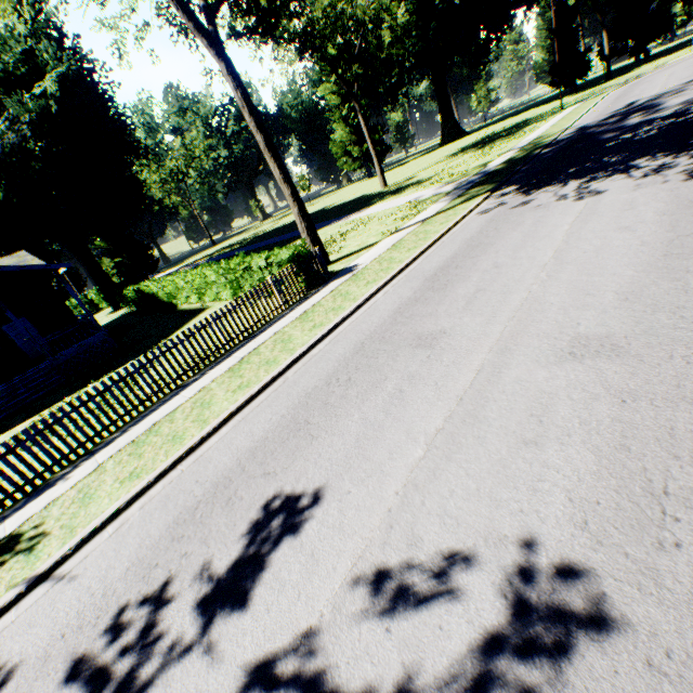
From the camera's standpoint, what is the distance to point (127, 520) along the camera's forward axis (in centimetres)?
570

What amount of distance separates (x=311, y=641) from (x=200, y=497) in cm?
306

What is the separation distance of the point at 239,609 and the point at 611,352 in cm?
558

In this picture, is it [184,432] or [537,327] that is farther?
[184,432]

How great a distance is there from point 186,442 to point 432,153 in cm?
6556

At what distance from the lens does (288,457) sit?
18.0 ft

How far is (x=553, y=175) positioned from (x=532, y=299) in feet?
35.9

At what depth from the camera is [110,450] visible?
7.87m

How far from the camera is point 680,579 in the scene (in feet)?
8.41

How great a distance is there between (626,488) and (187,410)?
7995mm

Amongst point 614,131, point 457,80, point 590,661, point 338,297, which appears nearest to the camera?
point 590,661

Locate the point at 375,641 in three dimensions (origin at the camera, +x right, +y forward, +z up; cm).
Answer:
(25, 296, -252)

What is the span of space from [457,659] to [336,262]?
1475 cm

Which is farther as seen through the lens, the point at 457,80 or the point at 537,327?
the point at 457,80

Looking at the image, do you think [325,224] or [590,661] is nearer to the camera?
[590,661]

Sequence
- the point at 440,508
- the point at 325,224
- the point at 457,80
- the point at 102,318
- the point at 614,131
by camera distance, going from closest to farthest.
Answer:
the point at 440,508
the point at 614,131
the point at 325,224
the point at 102,318
the point at 457,80

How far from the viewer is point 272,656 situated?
10.4 ft

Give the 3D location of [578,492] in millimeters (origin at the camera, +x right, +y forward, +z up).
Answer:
(2252, 3359, -1412)

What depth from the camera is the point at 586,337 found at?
5215 mm

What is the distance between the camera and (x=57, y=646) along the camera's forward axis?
4.13 m

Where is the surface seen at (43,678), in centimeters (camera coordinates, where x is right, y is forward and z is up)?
(-337, 386, -369)

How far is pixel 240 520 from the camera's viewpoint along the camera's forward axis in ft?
15.5

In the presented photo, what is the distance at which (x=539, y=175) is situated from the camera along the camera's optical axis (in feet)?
50.2
